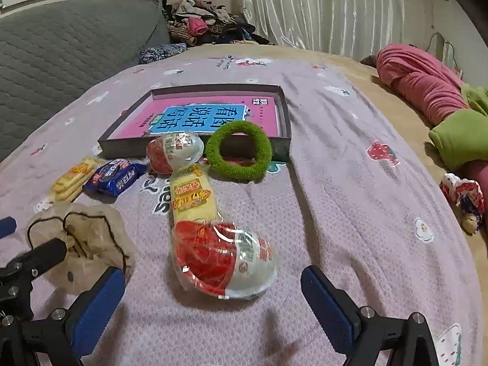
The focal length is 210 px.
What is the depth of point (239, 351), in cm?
12.1
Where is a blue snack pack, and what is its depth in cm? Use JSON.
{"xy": [111, 179], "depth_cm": 24.3}
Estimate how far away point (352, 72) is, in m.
0.674
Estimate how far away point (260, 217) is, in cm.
19.8
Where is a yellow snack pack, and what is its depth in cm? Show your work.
Pixel: (192, 194)
Edges: (171, 197), (212, 190)
Span in the image = sqrt((212 - 171)^2 + (197 - 190)^2) = 42 px
Physical span ≈ 4.0 cm
Depth = focal length * physical span / span in the image = 210 * 4.0 / 42 = 20.0 cm
